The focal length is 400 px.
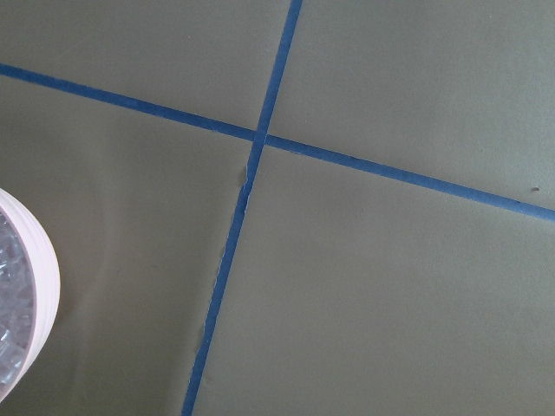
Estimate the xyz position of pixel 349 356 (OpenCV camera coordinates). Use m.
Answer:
(0.067, 0.141, 0.376)

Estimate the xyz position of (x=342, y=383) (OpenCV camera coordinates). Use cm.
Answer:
(6.0, 16.6, 37.6)

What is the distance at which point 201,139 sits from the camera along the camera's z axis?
0.37 meters

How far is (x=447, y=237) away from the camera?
37.6cm

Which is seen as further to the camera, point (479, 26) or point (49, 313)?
point (479, 26)

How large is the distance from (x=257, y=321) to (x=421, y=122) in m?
0.24

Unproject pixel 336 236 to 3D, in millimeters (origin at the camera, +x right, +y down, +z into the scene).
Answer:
(54, 27, 374)

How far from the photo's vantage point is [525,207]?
37.7 cm

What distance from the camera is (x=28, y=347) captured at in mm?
270

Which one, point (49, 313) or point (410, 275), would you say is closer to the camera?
point (49, 313)

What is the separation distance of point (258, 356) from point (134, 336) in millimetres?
116

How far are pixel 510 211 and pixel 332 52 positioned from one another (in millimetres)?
223

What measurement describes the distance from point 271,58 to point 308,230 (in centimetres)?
16.3

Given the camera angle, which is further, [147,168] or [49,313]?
[147,168]

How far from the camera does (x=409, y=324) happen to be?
37.7 centimetres

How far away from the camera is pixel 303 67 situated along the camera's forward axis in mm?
370

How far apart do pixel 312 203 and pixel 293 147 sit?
0.179ft

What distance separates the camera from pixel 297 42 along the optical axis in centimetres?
37.0

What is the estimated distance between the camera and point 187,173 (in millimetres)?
370

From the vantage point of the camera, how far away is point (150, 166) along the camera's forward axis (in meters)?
0.37

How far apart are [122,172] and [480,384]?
0.39 meters
